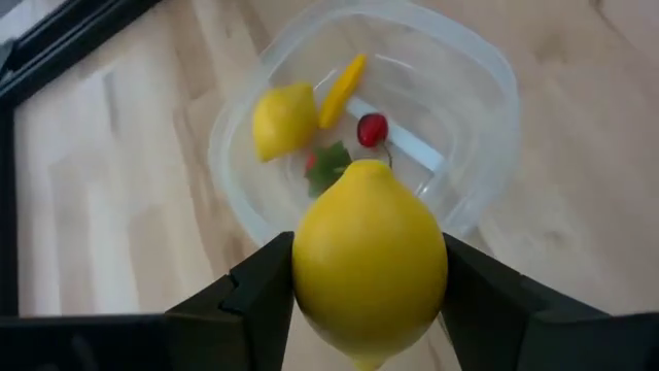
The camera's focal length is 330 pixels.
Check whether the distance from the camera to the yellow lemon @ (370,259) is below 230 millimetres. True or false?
true
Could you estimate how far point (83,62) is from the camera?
Maybe 378 millimetres.
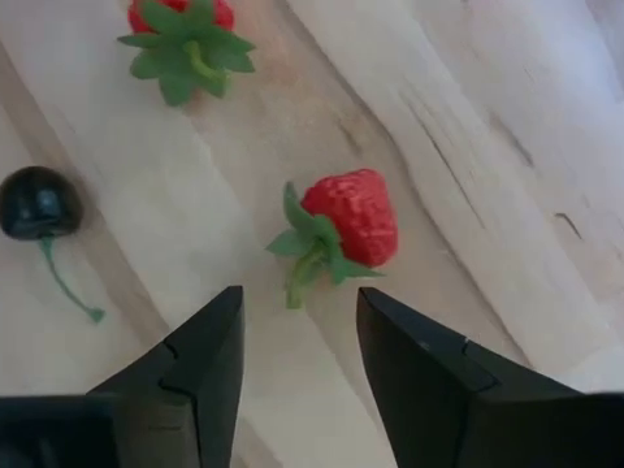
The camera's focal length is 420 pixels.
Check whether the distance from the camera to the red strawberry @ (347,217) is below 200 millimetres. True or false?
true
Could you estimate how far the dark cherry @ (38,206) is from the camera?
Maybe 125 millimetres.
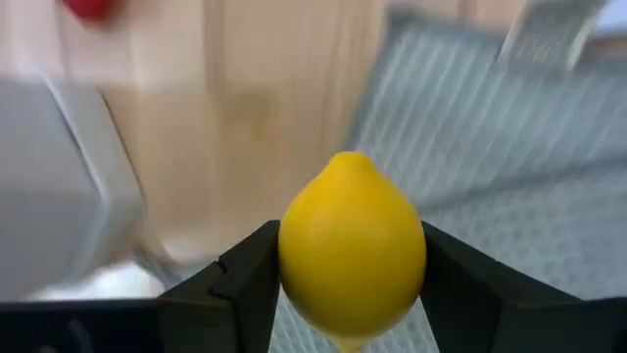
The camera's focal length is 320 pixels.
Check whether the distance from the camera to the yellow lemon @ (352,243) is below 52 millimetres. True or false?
false
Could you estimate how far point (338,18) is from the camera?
Maybe 155 millimetres.
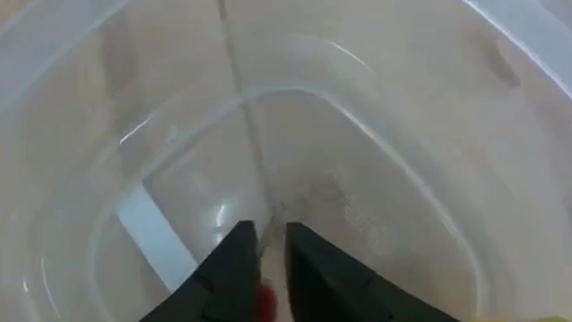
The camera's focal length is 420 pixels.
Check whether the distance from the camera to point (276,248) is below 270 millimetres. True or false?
true
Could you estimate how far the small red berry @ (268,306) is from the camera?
Maybe 129 millimetres.
